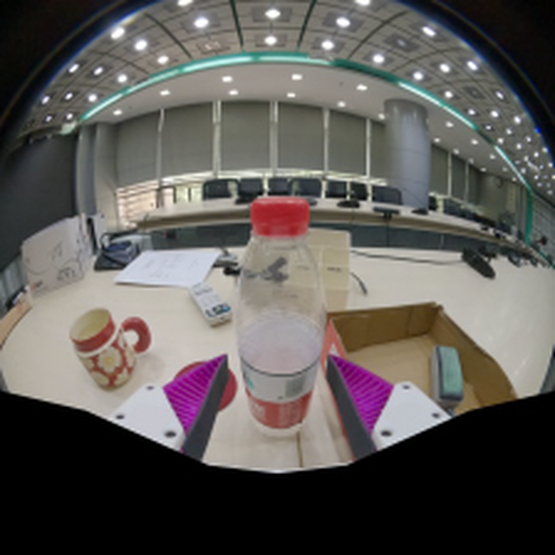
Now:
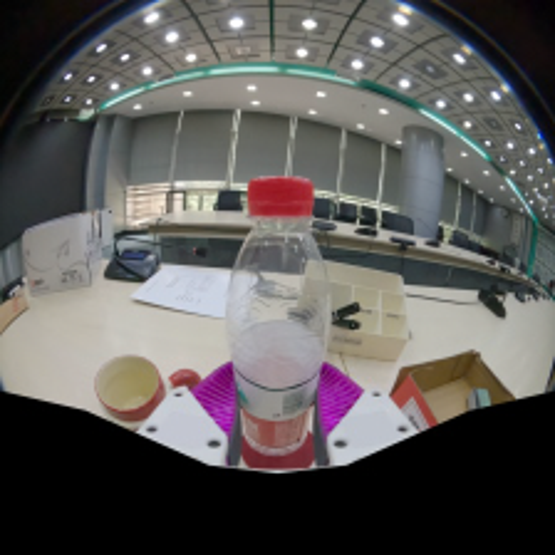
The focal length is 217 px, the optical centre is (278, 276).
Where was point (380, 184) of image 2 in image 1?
[367, 159]
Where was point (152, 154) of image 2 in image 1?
[138, 155]
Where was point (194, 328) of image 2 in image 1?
[160, 296]
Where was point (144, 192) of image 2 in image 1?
[134, 191]
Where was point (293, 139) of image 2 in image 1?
[276, 124]
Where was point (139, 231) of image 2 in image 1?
[133, 230]
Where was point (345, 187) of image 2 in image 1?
[333, 165]
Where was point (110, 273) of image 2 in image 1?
[99, 266]
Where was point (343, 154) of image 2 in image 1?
[327, 133]
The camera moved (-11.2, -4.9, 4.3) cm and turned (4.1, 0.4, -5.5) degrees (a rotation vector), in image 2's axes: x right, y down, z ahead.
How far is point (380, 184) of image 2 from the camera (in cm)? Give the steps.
Match in image 1: (367, 159)
Lens distortion: too large to triangulate
Depth by eye: about 491.4 cm
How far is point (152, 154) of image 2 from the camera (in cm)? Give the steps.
Match in image 1: (138, 155)
Lens distortion: too large to triangulate
Depth by eye: about 359.5 cm
